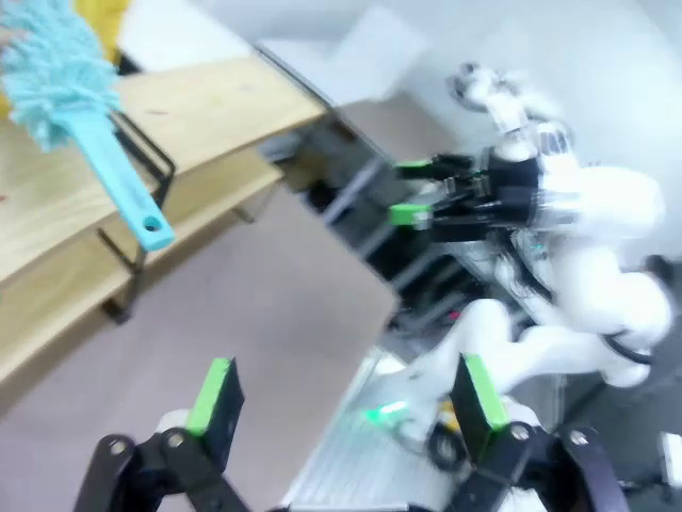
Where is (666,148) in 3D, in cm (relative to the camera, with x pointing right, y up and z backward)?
(268.3, 94.1, -230.0)

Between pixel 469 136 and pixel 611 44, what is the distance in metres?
1.503

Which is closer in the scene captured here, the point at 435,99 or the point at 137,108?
the point at 137,108

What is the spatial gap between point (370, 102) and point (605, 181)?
1.870 m

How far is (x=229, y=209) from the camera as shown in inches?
26.81

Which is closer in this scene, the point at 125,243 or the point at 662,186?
the point at 125,243

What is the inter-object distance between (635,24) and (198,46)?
119.05 inches

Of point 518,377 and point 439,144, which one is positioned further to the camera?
point 439,144

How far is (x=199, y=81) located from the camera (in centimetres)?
53.4

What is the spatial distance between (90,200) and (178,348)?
38.6 centimetres

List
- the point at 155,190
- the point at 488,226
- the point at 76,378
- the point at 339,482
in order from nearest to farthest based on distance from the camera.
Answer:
the point at 155,190 < the point at 488,226 < the point at 76,378 < the point at 339,482

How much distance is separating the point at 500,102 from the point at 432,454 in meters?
0.977

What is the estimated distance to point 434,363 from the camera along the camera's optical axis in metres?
0.894

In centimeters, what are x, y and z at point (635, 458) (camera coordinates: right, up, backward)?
(209.9, -140.5, -194.0)

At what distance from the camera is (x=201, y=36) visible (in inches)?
51.51

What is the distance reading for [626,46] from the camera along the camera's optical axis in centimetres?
205.6

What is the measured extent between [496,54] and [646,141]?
1454 millimetres

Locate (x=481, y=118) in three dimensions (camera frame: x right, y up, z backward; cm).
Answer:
(116.2, 120.7, -297.6)

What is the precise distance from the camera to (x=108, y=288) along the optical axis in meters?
0.461

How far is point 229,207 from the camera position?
2.223 ft

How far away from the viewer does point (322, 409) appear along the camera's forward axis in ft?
2.445

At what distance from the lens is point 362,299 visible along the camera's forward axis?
0.994 m

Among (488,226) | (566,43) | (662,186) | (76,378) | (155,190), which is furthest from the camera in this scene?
(662,186)
